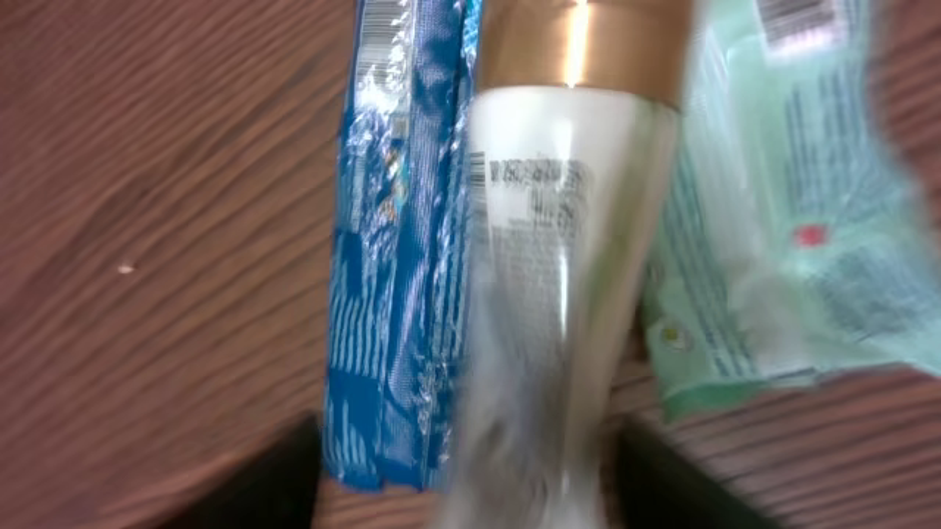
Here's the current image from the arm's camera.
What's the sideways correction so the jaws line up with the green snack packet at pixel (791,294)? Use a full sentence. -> Relative to the jaws, the side-to-side position of the green snack packet at pixel (791,294) is 82 mm to the right.
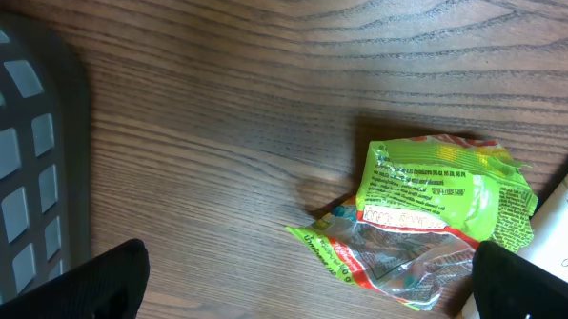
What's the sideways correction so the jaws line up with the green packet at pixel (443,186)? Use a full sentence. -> Relative to the jaws, the side-to-side position of the green packet at pixel (443,186) is 71 mm to the right.
